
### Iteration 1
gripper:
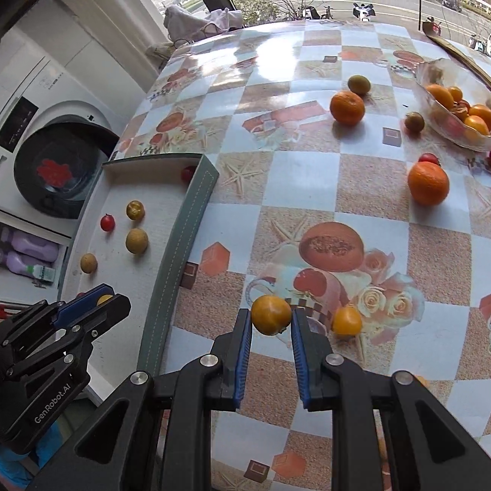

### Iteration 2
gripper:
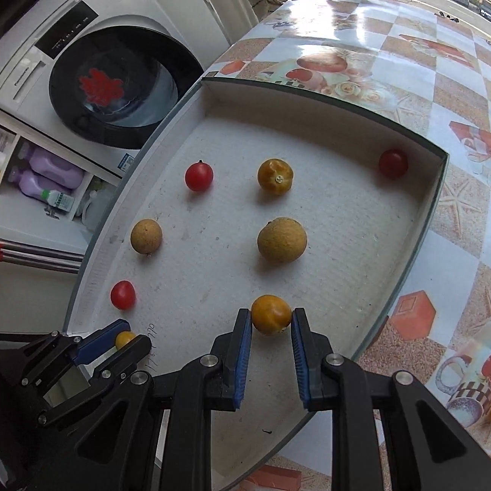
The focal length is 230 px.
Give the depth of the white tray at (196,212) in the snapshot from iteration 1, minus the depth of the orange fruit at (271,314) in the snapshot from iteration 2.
96 millimetres
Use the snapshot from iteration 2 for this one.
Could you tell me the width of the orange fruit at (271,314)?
22 millimetres
